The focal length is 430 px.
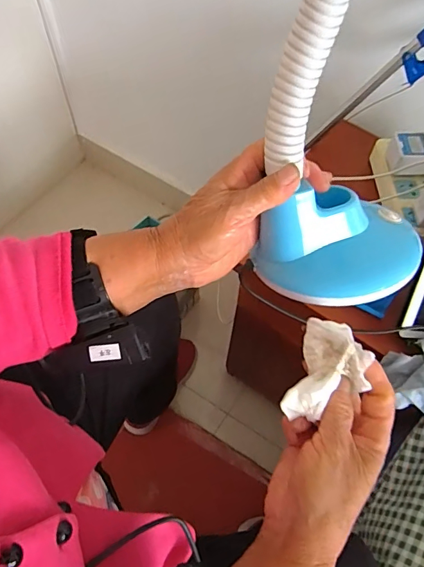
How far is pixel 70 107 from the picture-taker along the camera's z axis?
1.257 metres

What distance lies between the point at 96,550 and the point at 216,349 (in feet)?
3.624

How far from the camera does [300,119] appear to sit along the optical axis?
1.019 feet

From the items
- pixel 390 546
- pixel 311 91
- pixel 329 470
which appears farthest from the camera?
pixel 390 546

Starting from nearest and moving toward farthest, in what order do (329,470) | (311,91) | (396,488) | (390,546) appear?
(329,470) → (311,91) → (390,546) → (396,488)

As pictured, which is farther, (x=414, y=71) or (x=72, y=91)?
(x=72, y=91)

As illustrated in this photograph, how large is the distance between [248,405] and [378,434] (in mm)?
734

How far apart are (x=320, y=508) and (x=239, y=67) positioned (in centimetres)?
116.9

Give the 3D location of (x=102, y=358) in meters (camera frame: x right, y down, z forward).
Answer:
(-0.085, 0.060, 0.336)

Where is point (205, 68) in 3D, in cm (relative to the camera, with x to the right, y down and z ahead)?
(-1.4, -55.0, 121.1)

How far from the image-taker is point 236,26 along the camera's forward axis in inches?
44.53

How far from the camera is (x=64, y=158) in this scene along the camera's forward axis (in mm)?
1322

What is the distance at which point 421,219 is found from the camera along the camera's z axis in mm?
600

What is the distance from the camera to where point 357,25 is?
658 mm

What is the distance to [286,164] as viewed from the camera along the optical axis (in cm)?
32.3

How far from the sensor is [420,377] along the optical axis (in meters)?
0.509

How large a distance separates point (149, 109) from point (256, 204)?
106.5 cm

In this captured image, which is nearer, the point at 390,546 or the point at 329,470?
the point at 329,470

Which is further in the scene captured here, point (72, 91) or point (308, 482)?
point (72, 91)

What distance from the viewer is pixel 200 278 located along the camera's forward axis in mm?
353

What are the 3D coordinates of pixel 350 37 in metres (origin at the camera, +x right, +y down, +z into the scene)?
(0.201, -0.350, 0.672)

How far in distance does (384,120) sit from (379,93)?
0.042 metres

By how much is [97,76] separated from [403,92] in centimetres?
83.7
